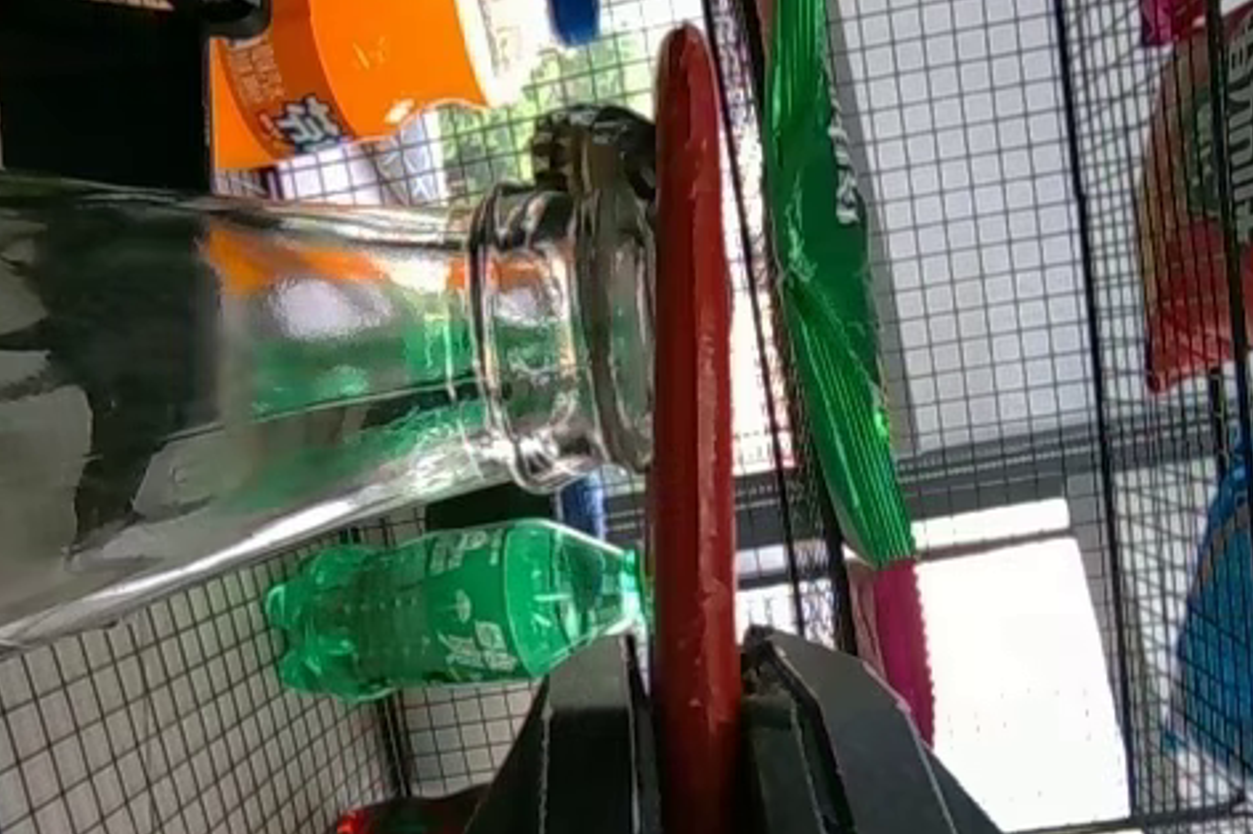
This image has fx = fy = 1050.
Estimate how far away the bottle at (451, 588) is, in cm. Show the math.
Real size ≈ 5.6 cm
Opposite edges: (443, 531), (465, 684)
Size in pixels = √((465 − 443)² + (684 − 531)²) = 155 px
Distance from the camera = focal length × real size ÷ size in pixels = 1050 × 5.6 ÷ 155 = 37.9 cm
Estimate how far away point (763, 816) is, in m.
0.067
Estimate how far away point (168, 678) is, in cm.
32.2
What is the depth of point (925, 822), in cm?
6.6
